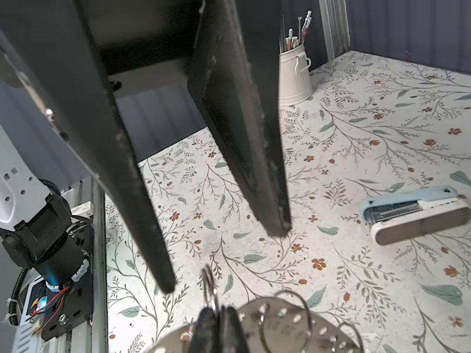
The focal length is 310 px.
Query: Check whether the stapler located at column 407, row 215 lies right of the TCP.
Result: Yes.
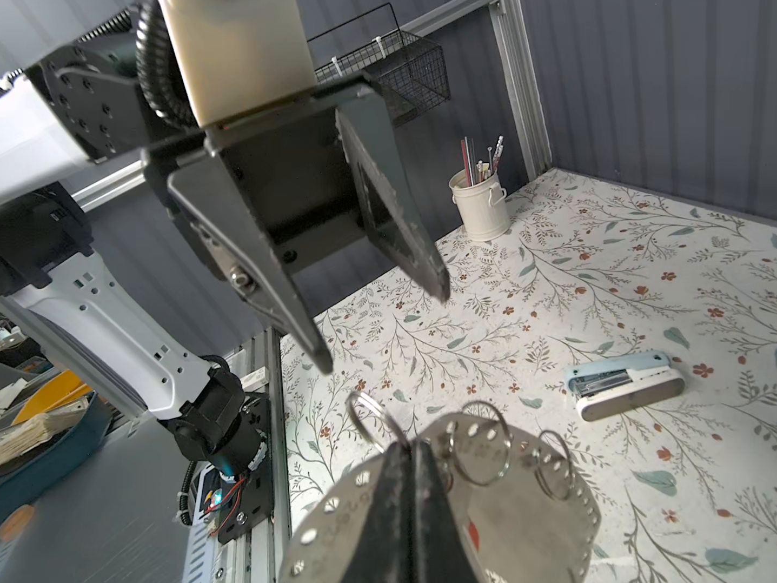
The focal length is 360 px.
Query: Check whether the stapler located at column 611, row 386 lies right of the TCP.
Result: Yes.
